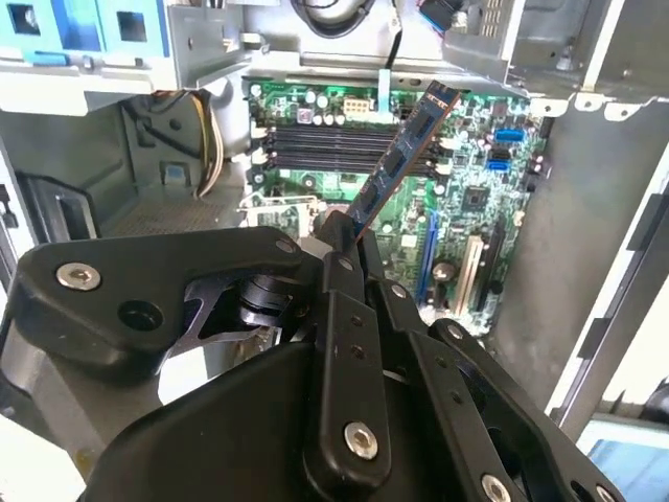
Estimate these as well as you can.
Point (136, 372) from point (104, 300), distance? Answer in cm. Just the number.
1.3
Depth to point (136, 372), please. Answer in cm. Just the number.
6.6
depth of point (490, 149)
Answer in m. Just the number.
0.343
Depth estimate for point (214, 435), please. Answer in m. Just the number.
0.060
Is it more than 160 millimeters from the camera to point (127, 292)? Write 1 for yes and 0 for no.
0
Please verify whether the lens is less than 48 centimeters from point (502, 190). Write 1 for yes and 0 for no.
1
